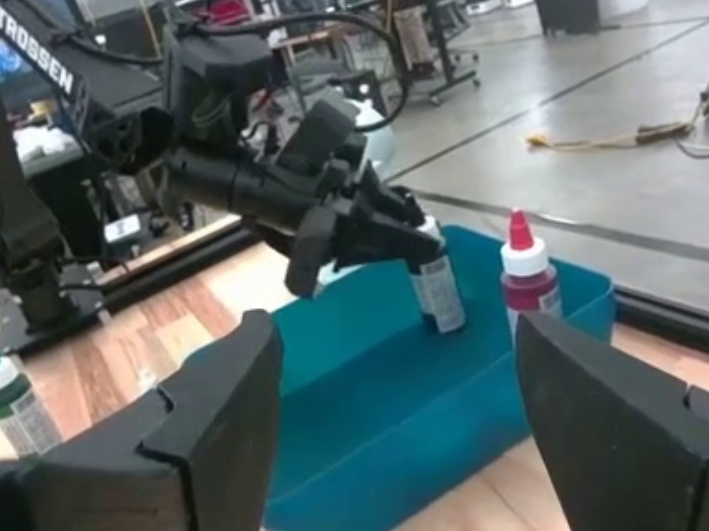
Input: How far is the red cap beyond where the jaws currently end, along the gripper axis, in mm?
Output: about 255 millimeters
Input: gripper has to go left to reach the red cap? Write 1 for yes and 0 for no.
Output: 0
